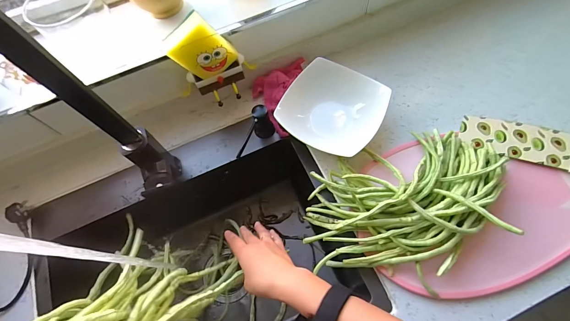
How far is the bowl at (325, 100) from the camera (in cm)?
50.8
